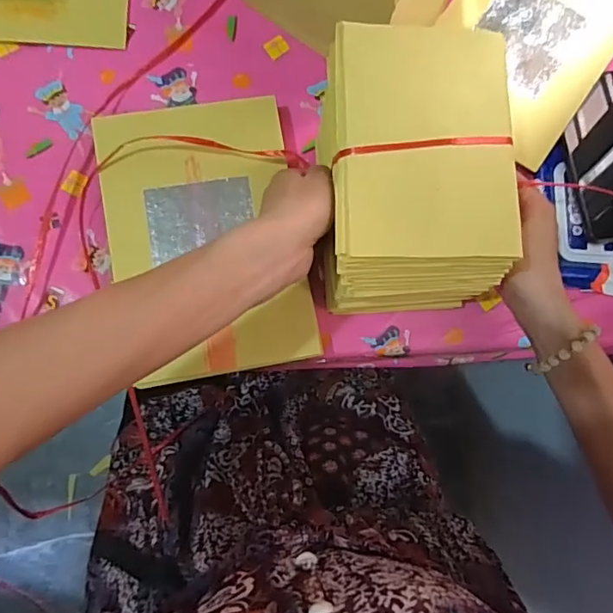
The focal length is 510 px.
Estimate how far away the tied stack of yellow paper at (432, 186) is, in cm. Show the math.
Edges: (420, 27), (420, 308)
Real size ≈ 19.5 cm
Apparent size = 308 - 27 = 281 px
Distance = focal length * real size / apparent size = 510 * 19.5 / 281 = 35.4 cm
